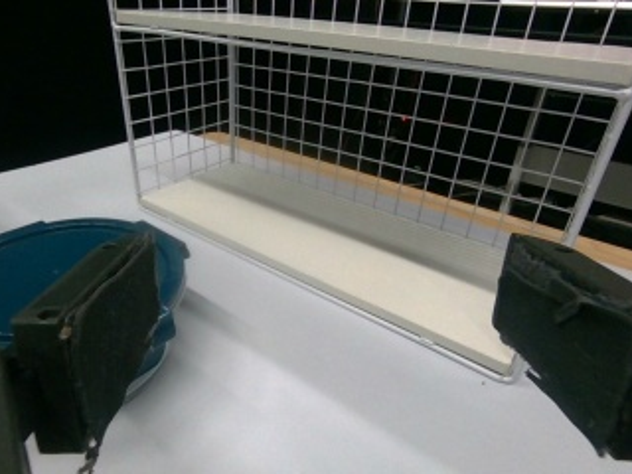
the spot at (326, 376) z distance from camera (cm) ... 28.6
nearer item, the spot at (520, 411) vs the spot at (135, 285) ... spot at (135, 285)
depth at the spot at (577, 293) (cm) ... 7.3
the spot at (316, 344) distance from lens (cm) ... 31.1
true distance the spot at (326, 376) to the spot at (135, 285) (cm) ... 22.4
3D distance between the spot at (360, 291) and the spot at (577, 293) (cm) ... 27.8
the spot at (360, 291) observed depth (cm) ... 34.8
